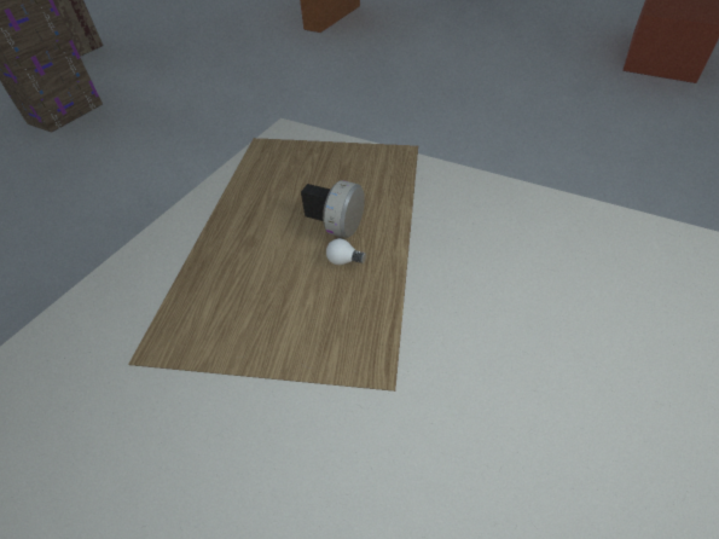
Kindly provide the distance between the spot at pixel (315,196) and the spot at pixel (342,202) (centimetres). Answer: 7.1 centimetres
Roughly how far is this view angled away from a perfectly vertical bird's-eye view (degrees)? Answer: 42 deg
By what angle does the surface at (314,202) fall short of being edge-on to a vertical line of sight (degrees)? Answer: 1 deg
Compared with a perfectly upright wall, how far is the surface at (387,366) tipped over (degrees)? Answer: 90 deg
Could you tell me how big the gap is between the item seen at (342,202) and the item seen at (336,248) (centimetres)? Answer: 0.8 centimetres
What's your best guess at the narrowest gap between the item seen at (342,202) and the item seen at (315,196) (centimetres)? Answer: 1.8 centimetres
